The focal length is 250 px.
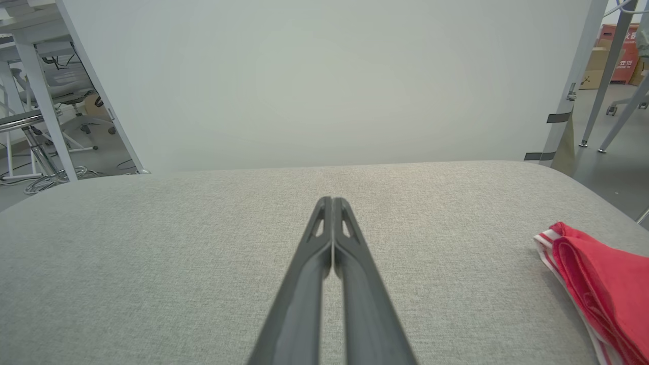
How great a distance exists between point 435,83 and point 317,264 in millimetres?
590

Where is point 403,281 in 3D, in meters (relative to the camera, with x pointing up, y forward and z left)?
(-0.092, 0.233, -0.074)

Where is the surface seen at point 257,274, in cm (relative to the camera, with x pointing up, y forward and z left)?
(-9.3, 25.3, 6.8)

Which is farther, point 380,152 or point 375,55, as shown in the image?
point 380,152

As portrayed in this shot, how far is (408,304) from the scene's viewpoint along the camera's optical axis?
0.703ft

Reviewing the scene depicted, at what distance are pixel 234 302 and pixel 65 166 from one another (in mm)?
1316

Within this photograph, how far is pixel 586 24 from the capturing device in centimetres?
44.3

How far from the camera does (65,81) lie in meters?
1.79

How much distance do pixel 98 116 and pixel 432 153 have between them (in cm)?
297.5

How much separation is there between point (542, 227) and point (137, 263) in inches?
18.30

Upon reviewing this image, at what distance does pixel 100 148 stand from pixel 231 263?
8.163 feet

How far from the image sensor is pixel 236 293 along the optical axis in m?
0.24

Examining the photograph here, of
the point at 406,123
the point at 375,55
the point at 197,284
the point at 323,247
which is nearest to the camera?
the point at 323,247

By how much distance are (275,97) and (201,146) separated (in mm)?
295

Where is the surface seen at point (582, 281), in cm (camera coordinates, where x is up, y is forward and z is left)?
(-7.5, 18.1, -19.6)

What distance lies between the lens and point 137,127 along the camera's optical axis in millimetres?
764

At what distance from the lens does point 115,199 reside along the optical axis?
1.381ft

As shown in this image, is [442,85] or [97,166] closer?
[442,85]

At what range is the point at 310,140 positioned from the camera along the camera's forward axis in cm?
67.9

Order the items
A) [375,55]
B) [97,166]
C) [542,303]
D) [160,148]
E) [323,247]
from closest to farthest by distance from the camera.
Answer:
[323,247], [542,303], [375,55], [160,148], [97,166]

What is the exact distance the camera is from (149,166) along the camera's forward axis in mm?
843

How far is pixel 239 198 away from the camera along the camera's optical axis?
38.2 centimetres
